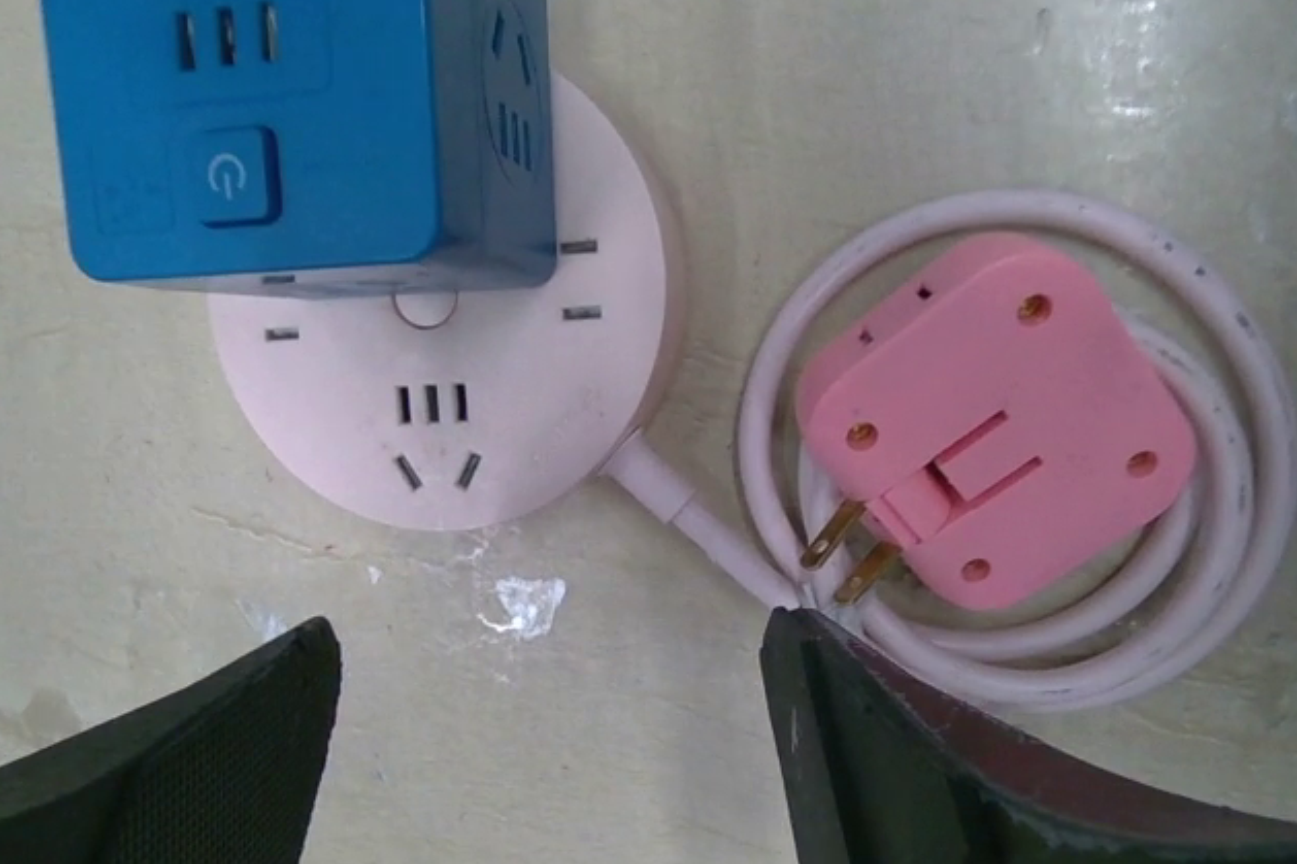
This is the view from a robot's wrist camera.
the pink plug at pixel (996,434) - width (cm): 6.7
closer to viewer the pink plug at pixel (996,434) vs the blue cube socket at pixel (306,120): blue cube socket
